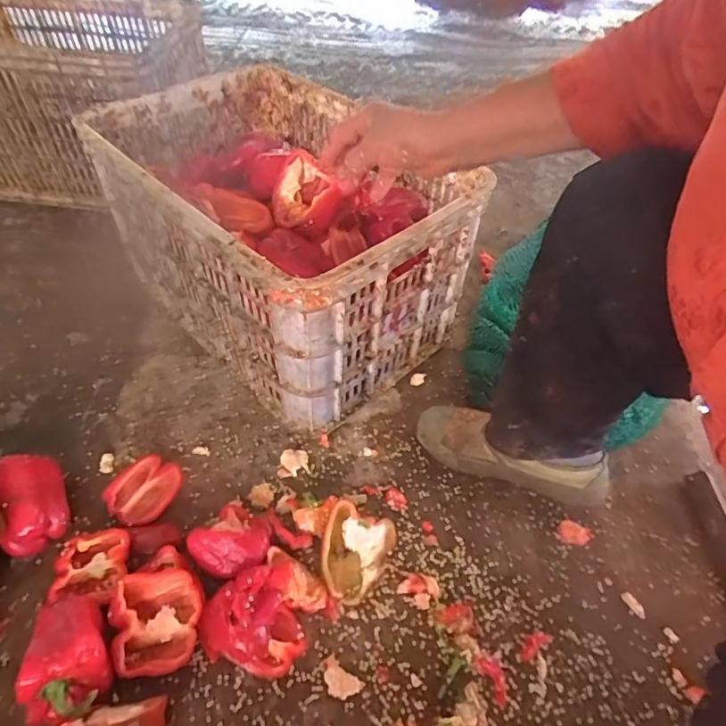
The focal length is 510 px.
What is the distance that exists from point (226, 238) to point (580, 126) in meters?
0.35

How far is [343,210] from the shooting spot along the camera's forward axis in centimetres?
69.8

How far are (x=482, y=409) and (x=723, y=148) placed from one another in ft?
1.80

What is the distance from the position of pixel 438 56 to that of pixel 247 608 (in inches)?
80.37

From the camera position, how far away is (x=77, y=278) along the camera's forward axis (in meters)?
0.94

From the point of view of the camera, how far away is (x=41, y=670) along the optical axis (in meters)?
0.45

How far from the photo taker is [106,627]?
1.704 feet

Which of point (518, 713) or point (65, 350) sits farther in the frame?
point (65, 350)

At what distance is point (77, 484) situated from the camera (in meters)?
0.66

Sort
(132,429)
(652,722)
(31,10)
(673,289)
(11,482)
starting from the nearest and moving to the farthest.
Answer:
(673,289)
(652,722)
(11,482)
(132,429)
(31,10)

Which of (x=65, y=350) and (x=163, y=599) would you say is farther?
(x=65, y=350)

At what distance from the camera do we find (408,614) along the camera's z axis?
0.58 meters

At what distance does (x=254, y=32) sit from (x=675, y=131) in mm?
1923

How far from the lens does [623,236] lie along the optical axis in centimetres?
31.7

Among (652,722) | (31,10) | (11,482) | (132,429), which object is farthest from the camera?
(31,10)

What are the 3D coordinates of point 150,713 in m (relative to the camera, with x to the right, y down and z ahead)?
(-0.192, 0.316, 0.461)

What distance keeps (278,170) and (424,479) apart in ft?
1.53

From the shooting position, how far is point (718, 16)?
0.28 metres

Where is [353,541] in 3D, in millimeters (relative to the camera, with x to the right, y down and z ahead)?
(-11, 210, 601)

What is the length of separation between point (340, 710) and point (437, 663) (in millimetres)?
112

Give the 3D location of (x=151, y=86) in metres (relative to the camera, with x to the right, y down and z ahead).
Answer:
(-0.362, -0.473, 0.874)

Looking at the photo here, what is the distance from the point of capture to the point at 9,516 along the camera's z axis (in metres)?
0.57

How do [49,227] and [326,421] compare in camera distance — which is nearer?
[326,421]
